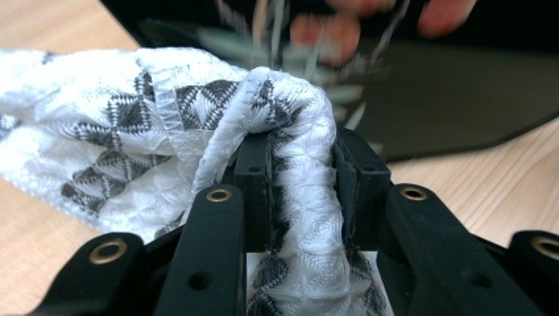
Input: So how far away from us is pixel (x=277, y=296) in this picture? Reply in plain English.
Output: 7.6 centimetres, roughly.
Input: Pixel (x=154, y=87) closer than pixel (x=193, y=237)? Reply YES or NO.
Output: NO
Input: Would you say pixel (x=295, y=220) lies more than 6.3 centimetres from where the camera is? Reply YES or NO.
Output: YES
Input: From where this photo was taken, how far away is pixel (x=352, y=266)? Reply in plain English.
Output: Depth: 8.3 centimetres.
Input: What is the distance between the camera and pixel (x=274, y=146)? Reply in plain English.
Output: That's 9.6 centimetres.
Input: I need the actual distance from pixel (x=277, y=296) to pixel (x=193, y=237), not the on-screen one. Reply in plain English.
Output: 3.2 centimetres
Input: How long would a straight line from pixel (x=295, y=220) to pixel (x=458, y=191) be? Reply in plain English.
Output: Roughly 9.4 centimetres in a straight line.
